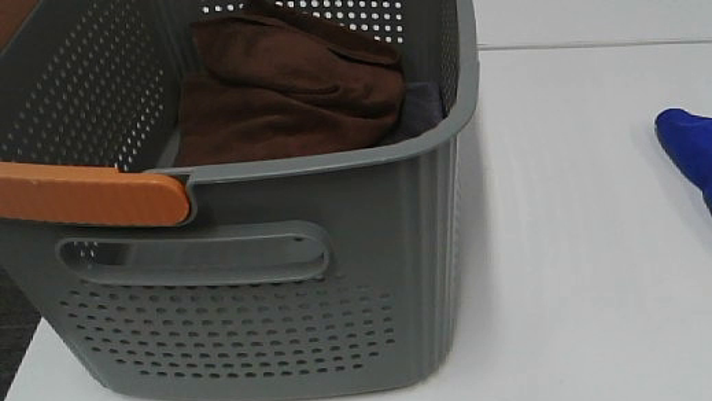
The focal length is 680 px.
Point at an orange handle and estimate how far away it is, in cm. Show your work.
Pixel: (89, 192)
Opposite edges: (93, 224), (96, 166)
Size in pixels = sqrt((96 - 93)**2 + (224 - 166)**2) = 58 px
Actual size ~ 2.3 cm
Distance = focal length * actual size / size in pixels = 680 * 2.3 / 58 = 27.0 cm
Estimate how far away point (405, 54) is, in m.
0.607
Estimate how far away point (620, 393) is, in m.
0.412
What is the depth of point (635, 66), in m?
0.642
